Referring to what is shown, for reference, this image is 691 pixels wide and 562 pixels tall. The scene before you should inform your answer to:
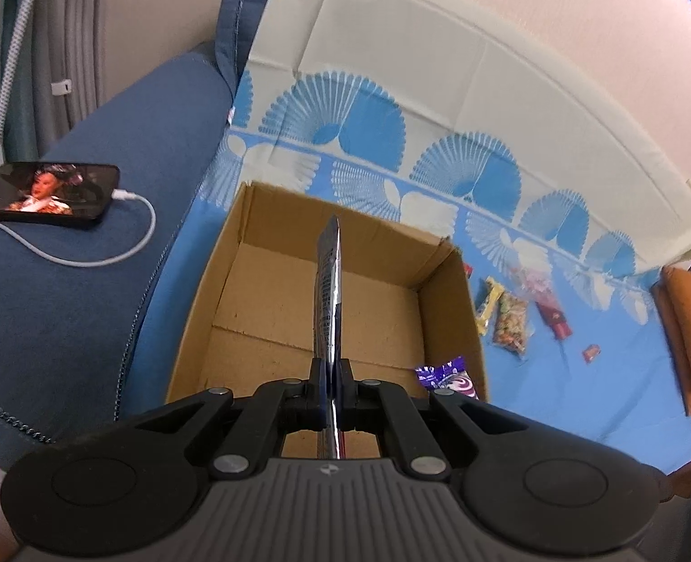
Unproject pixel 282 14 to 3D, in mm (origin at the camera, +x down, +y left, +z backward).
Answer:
(-455, 101, -434)

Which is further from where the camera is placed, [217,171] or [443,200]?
[443,200]

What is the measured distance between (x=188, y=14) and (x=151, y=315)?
71.7 centimetres

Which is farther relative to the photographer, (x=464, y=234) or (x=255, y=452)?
(x=464, y=234)

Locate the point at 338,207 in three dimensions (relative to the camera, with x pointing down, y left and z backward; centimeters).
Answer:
(-8.5, 0.8, -38.3)

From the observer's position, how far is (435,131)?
575mm

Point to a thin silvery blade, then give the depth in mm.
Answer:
(328, 295), 148 mm

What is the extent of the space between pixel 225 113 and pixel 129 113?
190 millimetres

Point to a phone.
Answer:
(48, 194)

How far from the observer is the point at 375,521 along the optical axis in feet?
0.145

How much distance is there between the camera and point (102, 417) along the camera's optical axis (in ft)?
0.738

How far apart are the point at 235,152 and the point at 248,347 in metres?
0.345

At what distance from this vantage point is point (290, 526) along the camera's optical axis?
0.042 m

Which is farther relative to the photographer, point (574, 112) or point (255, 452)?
point (574, 112)

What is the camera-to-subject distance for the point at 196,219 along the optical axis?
1.485ft

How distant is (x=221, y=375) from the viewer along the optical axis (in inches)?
12.52

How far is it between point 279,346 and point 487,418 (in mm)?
306

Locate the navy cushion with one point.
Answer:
(70, 299)

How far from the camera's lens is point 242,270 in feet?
1.314

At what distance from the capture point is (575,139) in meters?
0.584
